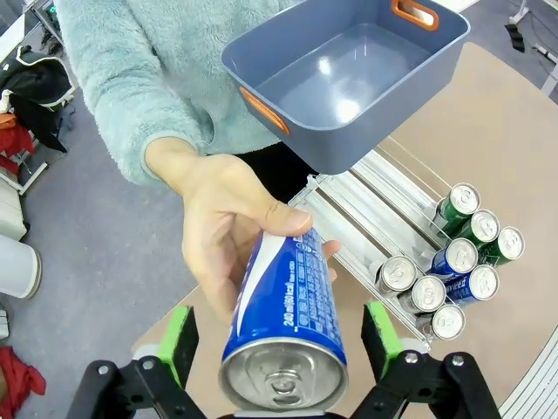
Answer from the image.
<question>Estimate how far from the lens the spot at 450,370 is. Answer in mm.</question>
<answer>about 84 millimeters</answer>
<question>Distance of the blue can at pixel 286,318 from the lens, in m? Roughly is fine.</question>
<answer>about 0.11 meters</answer>
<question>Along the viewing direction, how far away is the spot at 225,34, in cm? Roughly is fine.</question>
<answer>about 40 centimeters</answer>
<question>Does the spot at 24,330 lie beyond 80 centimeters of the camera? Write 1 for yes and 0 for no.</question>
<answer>1</answer>
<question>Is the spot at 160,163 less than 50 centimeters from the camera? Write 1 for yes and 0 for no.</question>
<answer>1</answer>
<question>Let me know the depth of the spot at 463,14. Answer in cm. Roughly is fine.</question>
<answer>about 195 centimeters</answer>
